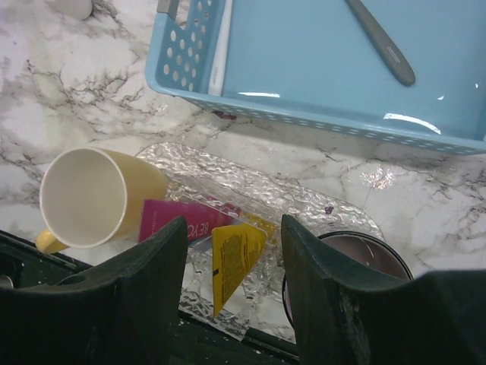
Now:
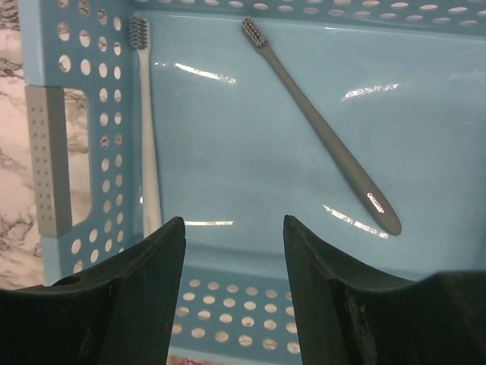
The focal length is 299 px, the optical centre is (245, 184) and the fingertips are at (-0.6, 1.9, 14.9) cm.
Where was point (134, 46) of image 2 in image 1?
out of view
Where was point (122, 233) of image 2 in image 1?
[195, 71]
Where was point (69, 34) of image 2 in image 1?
out of view
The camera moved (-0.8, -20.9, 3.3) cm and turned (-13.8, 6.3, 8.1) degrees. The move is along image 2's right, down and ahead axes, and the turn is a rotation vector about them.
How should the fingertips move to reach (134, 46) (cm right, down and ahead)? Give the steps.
Match in image 1: out of view, so can't triangulate
Estimated depth: about 19.7 cm
Right of the camera = (x - centre x) * depth / focal length = (134 - 245) * 19.7 / 299 = -7.3 cm
Down from the camera = (y - centre y) * depth / focal length = (46 - 184) * 19.7 / 299 = -9.1 cm
From the fingertips = (right, down, depth) - fingertips = (-7.3, -9.1, 19.7) - (-0.6, 1.9, 14.9) = (-6.7, -11.0, 4.8) cm
Would the fingertips close on that exact spot? no
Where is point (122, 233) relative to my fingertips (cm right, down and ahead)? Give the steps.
Match in image 1: (195, 71)
Lens distortion: small
Without the rotation = (195, 71) rotated by (13.8, -6.3, -8.1) degrees = (127, -14)
Parallax in y = -14 - 233 = -247 px
Pixels from centre = -14 - 184 = -198 px
Depth = (focal length * move down - pixels from centre * move ahead) / parallax = (299 * (-20.9) - (-198) * 3.3) / (-247) = (-6249.1 - (-653.4)) / (-247) = -5595.7 / (-247) = 22.7 cm
Right of the camera = (x - centre x) * depth / focal length = (122 - 245) * 22.7 / 299 = -9.3 cm
Down from the camera = (y - centre y) * depth / focal length = (233 - 184) * 22.7 / 299 = 3.7 cm
From the fingertips = (right, down, depth) - fingertips = (-9.3, 3.7, 22.7) - (-0.6, 1.9, 14.9) = (-8.7, 1.8, 7.8) cm
Would the fingertips close on that exact spot? no
